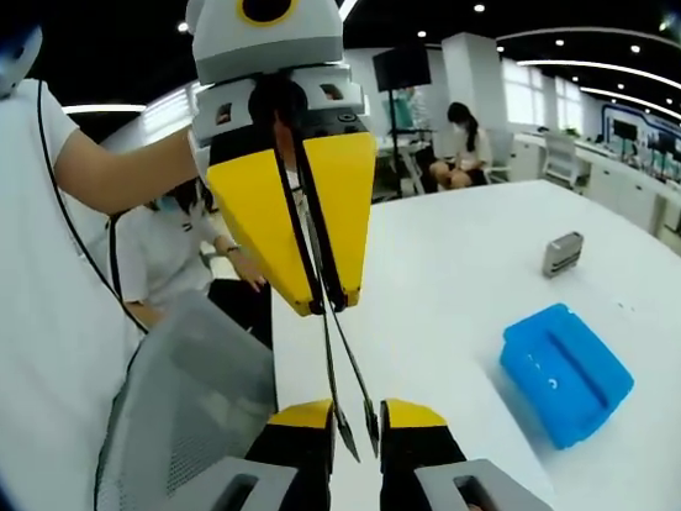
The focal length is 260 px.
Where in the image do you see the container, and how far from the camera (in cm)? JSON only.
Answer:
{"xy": [566, 373], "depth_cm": 21.0}

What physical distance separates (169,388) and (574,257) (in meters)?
0.67

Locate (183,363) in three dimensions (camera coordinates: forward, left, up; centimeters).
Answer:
(23.8, 18.0, -11.7)

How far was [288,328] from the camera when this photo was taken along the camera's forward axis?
39.7 centimetres

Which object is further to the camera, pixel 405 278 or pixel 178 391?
pixel 405 278

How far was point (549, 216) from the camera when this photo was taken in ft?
1.88

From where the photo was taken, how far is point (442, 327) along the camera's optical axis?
340 millimetres

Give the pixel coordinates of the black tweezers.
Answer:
[317,265]

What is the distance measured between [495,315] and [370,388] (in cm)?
21.5

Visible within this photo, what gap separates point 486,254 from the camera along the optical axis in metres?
0.47

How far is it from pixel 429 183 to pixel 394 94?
93.6 cm

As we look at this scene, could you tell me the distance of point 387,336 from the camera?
1.142ft

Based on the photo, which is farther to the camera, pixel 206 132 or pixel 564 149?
pixel 564 149

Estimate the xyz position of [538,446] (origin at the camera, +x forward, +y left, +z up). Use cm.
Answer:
(15.5, -20.3, -19.4)

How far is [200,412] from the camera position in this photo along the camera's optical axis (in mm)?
216

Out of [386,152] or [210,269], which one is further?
[386,152]

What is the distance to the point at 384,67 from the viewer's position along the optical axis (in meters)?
1.59

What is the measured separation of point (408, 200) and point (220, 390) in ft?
2.41

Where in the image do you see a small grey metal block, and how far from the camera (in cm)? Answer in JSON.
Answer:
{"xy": [564, 253], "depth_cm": 34.5}

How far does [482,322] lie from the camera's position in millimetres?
328
